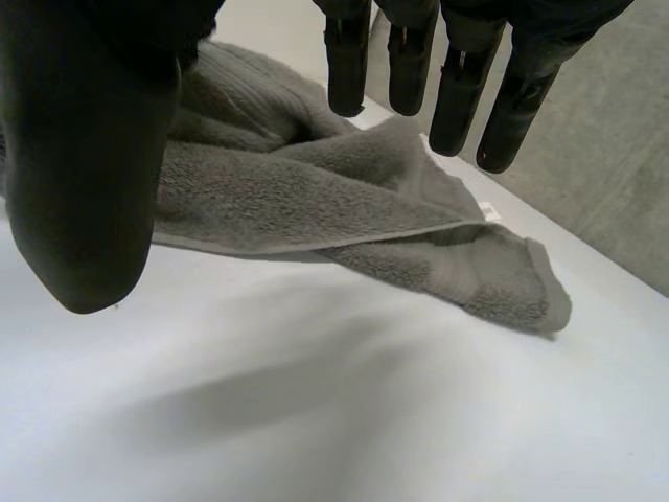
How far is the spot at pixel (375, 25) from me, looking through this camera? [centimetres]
86.1 centimetres
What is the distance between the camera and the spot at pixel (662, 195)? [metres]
0.526 metres
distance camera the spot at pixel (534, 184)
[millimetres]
644 millimetres
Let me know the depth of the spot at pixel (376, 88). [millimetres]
877 millimetres
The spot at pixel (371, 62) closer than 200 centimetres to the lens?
yes
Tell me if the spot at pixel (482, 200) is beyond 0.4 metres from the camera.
yes
